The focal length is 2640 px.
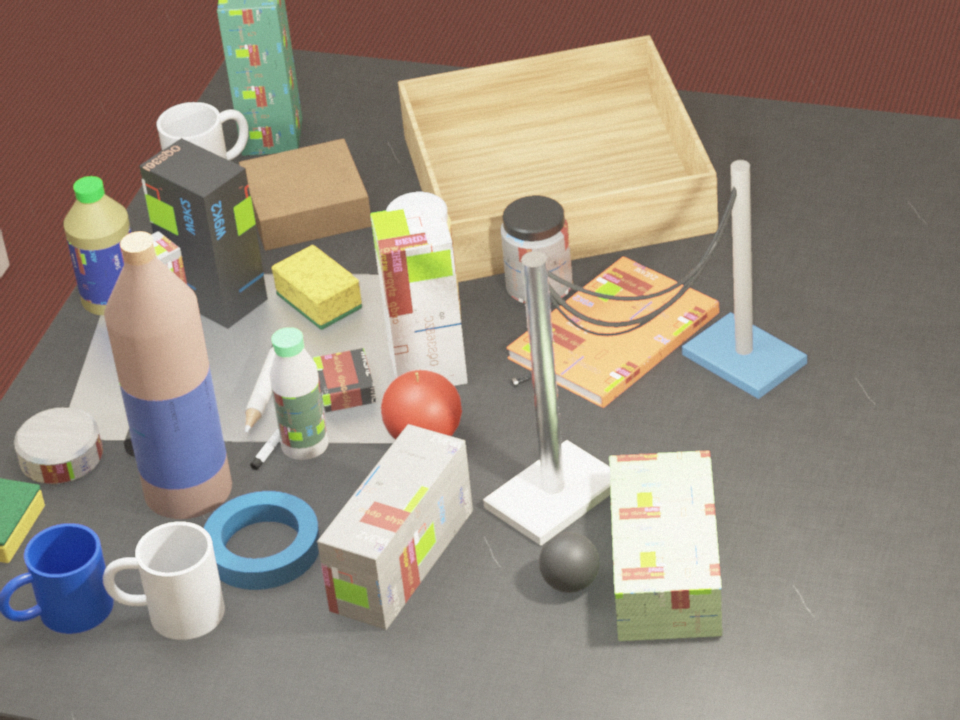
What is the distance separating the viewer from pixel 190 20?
4763 millimetres

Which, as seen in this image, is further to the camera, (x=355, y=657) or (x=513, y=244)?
(x=513, y=244)

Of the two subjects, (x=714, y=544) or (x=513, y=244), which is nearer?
(x=714, y=544)

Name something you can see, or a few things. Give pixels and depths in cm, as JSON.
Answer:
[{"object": "ball", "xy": [568, 562], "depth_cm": 244.1}, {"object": "box", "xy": [419, 291], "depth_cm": 263.4}]

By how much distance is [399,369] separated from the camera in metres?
2.693

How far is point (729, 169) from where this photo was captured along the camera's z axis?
296.8 centimetres

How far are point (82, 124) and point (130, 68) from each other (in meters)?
0.177

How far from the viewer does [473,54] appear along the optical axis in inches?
181.28

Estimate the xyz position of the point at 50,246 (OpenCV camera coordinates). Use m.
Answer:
(-0.696, -0.184, 4.276)

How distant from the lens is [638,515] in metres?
2.460

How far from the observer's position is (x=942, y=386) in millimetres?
2659

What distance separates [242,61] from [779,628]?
973mm

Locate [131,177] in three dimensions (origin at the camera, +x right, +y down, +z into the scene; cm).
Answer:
(-58.2, -30.5, 440.5)

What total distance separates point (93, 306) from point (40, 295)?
135.6 cm

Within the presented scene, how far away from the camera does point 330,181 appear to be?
294.0 cm

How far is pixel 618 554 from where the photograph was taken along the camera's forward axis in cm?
242.2

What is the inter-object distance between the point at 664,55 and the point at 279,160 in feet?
5.556

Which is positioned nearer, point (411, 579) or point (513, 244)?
point (411, 579)
